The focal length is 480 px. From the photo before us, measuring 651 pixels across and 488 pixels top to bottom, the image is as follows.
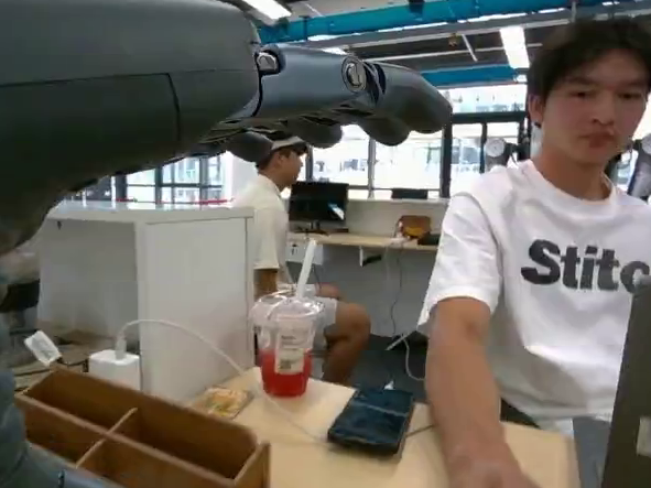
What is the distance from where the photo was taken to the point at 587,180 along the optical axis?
0.721m

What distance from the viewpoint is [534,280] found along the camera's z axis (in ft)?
2.378

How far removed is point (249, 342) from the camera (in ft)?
2.311

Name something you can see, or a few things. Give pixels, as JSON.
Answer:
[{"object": "box", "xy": [153, 441]}]

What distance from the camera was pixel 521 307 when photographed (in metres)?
0.730

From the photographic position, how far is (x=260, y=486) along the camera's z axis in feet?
0.904

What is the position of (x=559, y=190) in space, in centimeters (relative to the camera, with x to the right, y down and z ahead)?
(35.7, -8.2, 73.4)

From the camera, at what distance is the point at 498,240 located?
731 mm

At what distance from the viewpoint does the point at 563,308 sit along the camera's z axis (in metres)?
0.716

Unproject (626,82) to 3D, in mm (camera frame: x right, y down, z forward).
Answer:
(392, -211, 626)

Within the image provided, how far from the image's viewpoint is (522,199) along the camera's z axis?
74.6cm
